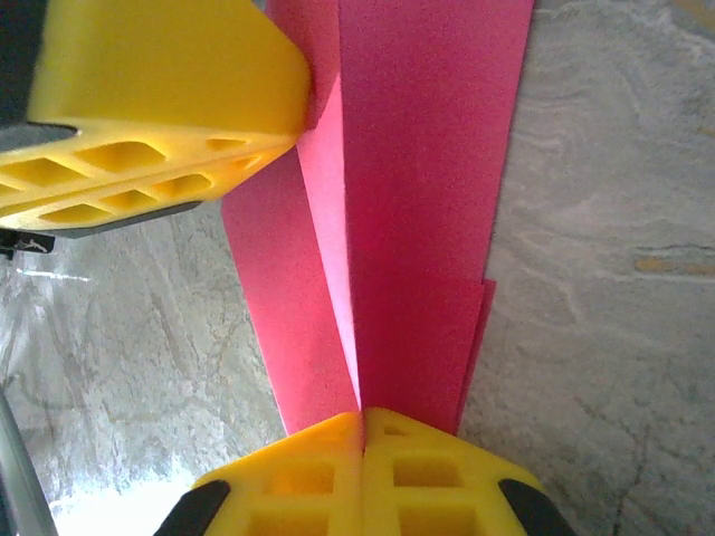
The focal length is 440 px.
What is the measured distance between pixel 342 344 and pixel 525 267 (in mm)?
46

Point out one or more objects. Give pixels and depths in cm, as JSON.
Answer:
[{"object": "paper", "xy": [419, 201], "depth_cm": 9.0}]

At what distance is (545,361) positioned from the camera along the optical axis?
7.8cm

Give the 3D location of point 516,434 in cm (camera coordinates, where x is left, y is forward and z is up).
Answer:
(-2.9, 8.0, -3.1)

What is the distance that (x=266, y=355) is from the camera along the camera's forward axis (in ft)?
0.41

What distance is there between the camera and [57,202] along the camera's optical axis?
0.08 metres

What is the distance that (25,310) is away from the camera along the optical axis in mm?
298

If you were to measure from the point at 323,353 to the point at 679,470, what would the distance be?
7.3cm

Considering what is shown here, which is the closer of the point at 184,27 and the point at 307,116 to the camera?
the point at 184,27

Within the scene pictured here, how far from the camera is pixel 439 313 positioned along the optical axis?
0.289 feet

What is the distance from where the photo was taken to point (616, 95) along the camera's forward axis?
0.251 feet

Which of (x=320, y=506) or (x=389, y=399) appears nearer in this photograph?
(x=320, y=506)

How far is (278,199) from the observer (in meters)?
0.12

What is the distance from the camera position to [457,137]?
8.8 cm

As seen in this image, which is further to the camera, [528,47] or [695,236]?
[528,47]

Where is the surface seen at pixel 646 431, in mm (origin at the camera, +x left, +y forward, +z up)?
(-45, 67, -25)

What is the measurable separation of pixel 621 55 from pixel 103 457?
22.9 centimetres
